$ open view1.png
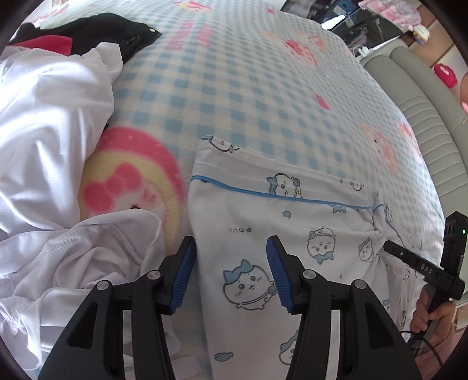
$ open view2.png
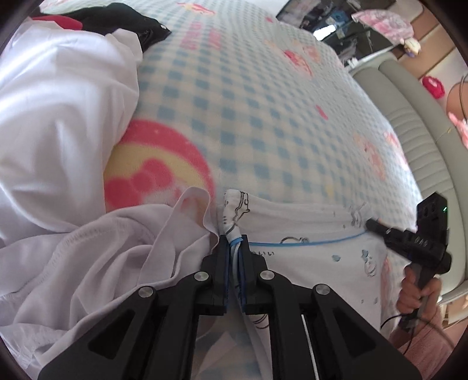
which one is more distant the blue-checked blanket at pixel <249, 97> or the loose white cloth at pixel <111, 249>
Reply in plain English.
The more distant is the blue-checked blanket.
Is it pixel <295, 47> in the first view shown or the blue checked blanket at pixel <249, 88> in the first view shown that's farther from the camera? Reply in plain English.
Pixel <295, 47> in the first view shown is more distant.
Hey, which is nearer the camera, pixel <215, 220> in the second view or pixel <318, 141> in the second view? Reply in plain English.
pixel <215, 220> in the second view
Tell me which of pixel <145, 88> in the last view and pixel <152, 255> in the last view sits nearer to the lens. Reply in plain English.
Pixel <152, 255> in the last view is in front.
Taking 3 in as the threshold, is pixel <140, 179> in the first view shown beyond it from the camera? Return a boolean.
true
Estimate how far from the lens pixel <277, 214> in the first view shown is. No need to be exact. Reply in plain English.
Around 6 in.
